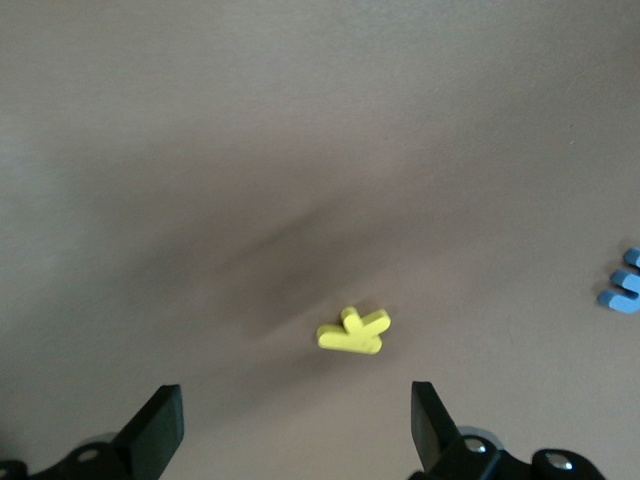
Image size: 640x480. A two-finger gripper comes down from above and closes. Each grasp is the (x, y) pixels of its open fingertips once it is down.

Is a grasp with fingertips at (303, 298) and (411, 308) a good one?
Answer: No

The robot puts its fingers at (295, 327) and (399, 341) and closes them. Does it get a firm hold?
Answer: Yes

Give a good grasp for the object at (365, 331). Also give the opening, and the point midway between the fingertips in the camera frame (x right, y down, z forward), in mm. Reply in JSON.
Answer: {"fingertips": [[290, 329], [408, 329]], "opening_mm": 63, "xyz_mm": [15, 44, 199]}

